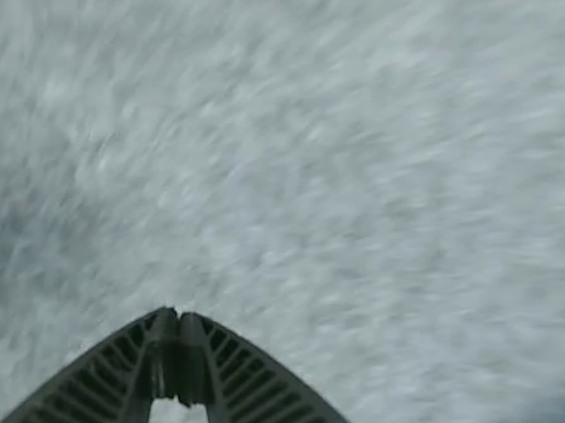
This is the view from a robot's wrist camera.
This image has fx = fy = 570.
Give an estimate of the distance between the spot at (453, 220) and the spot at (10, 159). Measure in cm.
16.4 cm

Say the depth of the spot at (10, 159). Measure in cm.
20.7 cm

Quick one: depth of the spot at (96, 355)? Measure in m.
0.102 m

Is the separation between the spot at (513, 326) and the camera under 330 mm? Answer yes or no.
yes

